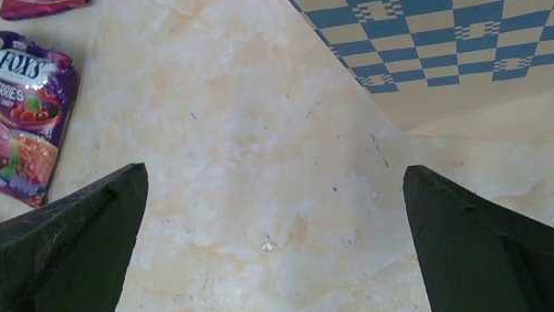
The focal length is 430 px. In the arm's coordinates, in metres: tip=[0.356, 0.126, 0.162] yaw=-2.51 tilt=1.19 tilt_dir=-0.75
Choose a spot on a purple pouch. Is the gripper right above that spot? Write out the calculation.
Purple pouch: at (22, 111)
Going straight down, the gripper lands at: (375, 203)
Gap right in the picture ≈ -0.314 m
Gap up in the picture ≈ 0.090 m
Picture right, in the arm's axes = (cos(yaw), sin(yaw)) = (cos(-2.51), sin(-2.51)) = (-0.807, -0.590)
Picture up, in the arm's axes = (-sin(yaw), cos(yaw)) = (0.590, -0.807)
Move = gap right × picture right + gap up × picture up = -0.314 × (-0.807, -0.590) + 0.090 × (0.590, -0.807) = (0.306, 0.113) m
Goal = tip + move = (0.356, 0.126) + (0.306, 0.113) = (0.662, 0.239) m
Distance to move = √(0.306² + 0.113²) = 0.326 m
Lined up (within 0.02 m)? 0.326 ≥ 0.02, so no
